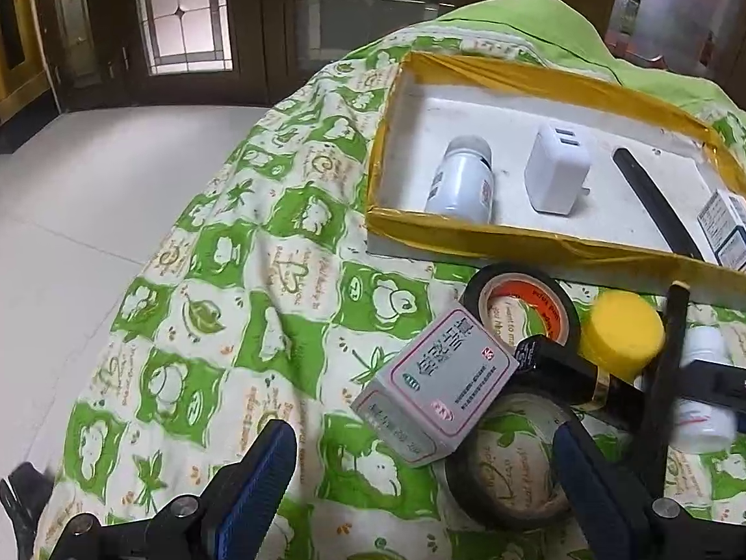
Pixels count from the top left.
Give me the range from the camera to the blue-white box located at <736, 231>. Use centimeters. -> approximately 21.8 centimeters
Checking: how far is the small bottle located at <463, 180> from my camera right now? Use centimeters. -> approximately 20.0 centimeters
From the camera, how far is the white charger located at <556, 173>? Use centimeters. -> approximately 21.0 centimeters
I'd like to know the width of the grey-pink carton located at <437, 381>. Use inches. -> approximately 1.3 inches
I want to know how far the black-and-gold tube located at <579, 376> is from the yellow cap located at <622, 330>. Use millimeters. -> approximately 36 millimeters
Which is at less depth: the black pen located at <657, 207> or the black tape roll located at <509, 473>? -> the black tape roll
